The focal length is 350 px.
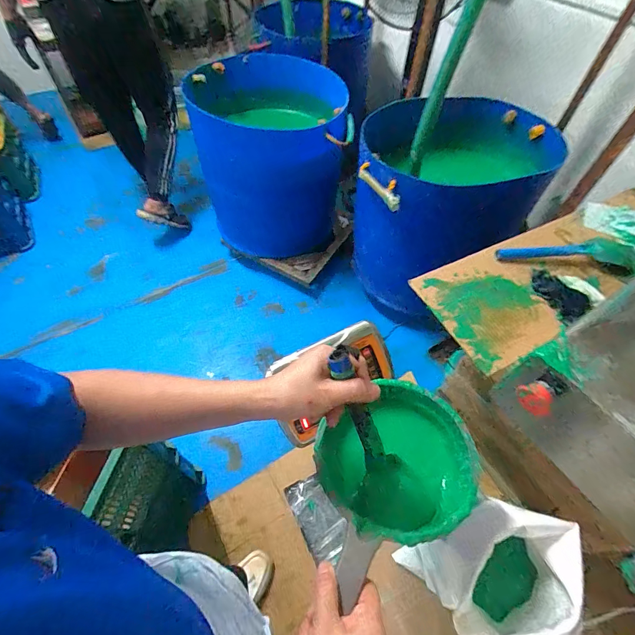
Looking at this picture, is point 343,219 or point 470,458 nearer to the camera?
point 470,458

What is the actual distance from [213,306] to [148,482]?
0.941m

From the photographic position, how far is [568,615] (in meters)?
0.418

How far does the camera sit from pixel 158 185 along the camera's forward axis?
6.041ft

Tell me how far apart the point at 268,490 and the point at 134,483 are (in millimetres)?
511

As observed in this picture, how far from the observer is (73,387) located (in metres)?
0.325

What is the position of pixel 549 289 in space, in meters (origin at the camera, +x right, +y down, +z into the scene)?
(0.432, -0.054, 0.656)

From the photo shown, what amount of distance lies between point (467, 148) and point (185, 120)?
1.190m

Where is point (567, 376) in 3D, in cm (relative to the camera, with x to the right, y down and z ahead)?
(29.8, 7.0, 42.4)

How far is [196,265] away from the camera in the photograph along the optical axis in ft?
6.037

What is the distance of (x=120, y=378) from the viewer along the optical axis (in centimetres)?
34.5

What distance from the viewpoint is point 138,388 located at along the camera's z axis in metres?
0.343

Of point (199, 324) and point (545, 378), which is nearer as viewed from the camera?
point (545, 378)

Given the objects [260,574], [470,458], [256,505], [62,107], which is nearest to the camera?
[470,458]

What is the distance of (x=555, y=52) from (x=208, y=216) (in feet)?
5.761

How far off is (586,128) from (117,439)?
68.63 inches

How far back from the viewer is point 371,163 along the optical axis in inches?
41.54

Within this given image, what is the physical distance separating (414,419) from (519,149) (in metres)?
1.233

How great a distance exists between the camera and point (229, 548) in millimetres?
1073

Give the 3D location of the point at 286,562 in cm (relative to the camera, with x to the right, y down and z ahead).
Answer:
(-9.4, 72.1, 105.4)

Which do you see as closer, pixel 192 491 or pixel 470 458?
pixel 470 458

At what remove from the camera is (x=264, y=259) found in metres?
1.611

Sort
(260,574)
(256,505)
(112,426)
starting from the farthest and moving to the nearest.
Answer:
(256,505) → (260,574) → (112,426)
